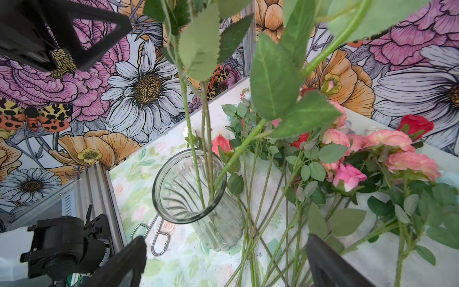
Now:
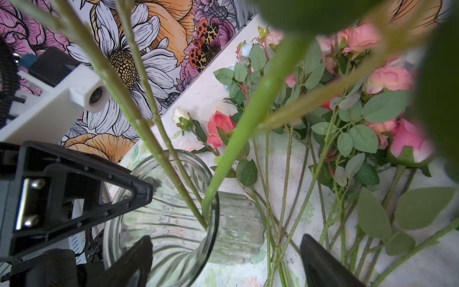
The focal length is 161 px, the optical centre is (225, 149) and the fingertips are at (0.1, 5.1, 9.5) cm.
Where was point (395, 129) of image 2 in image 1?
[337, 169]
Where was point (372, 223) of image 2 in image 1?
[316, 227]
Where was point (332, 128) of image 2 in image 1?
[298, 161]
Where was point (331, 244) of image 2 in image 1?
[289, 243]
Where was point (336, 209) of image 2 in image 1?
[295, 217]
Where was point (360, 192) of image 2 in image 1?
[310, 205]
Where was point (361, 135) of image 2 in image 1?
[316, 169]
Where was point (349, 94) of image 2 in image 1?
[311, 140]
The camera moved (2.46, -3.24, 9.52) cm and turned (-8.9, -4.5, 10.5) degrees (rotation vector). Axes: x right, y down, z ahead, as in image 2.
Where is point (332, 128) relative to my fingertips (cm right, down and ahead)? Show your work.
Same point in image 1: (298, 161)
Lens distortion: small
With the camera's turn undone = (298, 161) rotated by (8.9, 4.5, -10.5) degrees = (313, 121)
Disparity in x = 313 - 332 = -19 px
Pixels from centre = 313 - 225 = 88 px
Depth = (focal length * move right - pixels from centre * move ahead) / disparity = (161 * 2.46 - 88 * 9.52) / (-19) = (396.06 - 837.76) / (-19) = -441.7 / (-19) = 23.2 cm
Right of the camera = (x - centre x) * depth / focal length = (332 - 225) * 23.2 / 161 = 15.4 cm
Down from the camera = (y - centre y) * depth / focal length = (128 - 149) * 23.2 / 161 = -3.0 cm
From the fingertips = (right, down, depth) - fingertips = (15.4, -3.0, 23.2) - (0.1, 5.1, 9.5) = (15.3, -8.1, 13.7) cm
Would closing now pinch that exact spot? no
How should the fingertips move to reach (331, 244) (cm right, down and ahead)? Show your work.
Same point in image 1: (289, 243)
Lens distortion: small
With the camera's turn undone = (289, 243) rotated by (8.9, 4.5, -10.5) degrees = (313, 201)
Disparity in y = 201 - 244 = -43 px
Pixels from centre = 201 - 149 = 52 px
Depth = (focal length * move down - pixels from centre * move ahead) / disparity = (161 * (-3.24) - 52 * 9.52) / (-43) = (-521.64 - 495.04) / (-43) = -1016.68 / (-43) = 23.6 cm
Right of the camera ~ 15.7 cm
Down from the camera ~ 13.0 cm
From the fingertips = (right, down, depth) - fingertips = (15.7, 13.0, 23.6) - (0.1, 5.1, 9.5) = (15.6, 7.9, 14.1) cm
Would closing now pinch that exact spot? no
